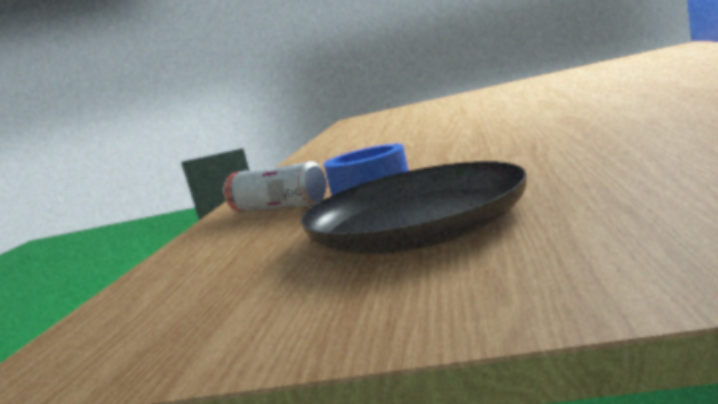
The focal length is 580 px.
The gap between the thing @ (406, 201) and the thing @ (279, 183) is 85 mm.
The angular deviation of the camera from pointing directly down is 77 degrees.
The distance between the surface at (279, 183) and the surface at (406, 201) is 177 mm.
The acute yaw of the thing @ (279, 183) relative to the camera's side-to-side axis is 30 degrees.
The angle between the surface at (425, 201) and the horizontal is 1 degree.
